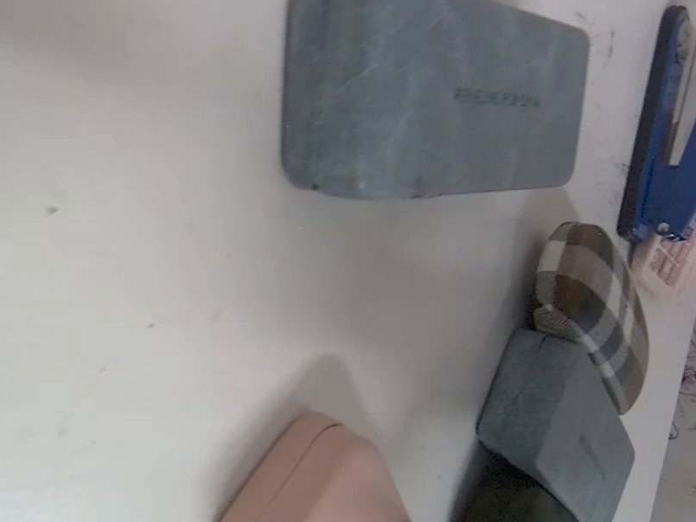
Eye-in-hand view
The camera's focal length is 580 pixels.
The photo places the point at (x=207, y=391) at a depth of 19.4 centimetres.
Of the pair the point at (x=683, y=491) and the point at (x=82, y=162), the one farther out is the point at (x=683, y=491).
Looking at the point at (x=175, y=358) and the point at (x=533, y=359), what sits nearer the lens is the point at (x=175, y=358).
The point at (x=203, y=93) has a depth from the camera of 17.3 centimetres.
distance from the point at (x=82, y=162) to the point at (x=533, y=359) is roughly 27.7 centimetres
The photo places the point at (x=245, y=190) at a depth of 19.4 centimetres.
